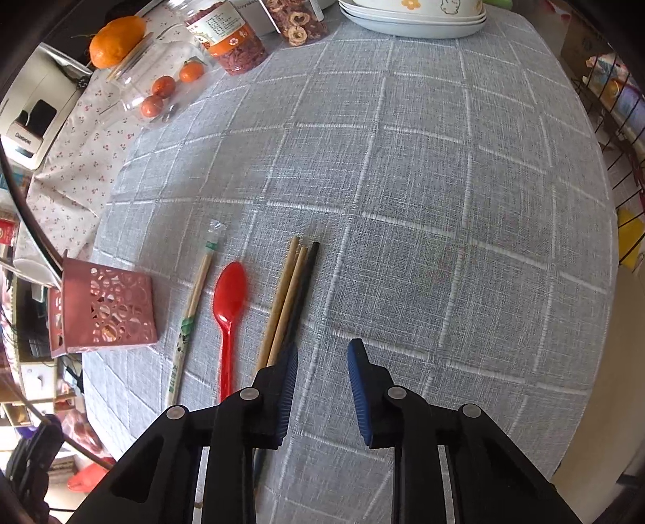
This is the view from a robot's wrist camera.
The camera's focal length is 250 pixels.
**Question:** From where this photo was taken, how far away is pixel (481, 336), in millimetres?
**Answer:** 120

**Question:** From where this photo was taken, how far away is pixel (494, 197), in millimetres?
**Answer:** 124

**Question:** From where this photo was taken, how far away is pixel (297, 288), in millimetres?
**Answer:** 152

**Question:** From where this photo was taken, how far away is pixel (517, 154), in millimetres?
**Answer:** 119

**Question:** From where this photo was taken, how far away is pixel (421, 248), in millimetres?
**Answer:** 137

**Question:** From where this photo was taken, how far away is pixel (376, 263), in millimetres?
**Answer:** 143

